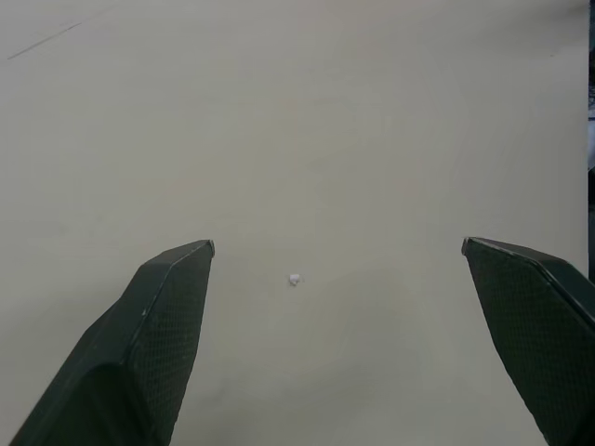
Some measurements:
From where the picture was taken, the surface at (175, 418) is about 7 centimeters away.
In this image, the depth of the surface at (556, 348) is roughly 7 centimeters.
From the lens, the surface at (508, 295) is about 8 centimeters away.
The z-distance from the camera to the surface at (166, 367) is 7 centimeters.
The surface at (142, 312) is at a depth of 6 centimeters.
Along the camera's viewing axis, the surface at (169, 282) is 7 centimeters out.
